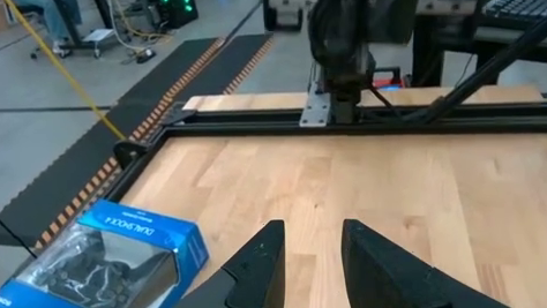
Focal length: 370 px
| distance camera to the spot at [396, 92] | 790 millimetres |
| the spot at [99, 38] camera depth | 4551 millimetres |
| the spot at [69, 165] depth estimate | 2507 millimetres |
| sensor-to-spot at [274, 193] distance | 591 millimetres |
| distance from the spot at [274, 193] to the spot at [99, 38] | 4696 millimetres |
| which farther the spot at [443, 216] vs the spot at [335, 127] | The spot at [335, 127] |
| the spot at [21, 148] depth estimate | 2838 millimetres |
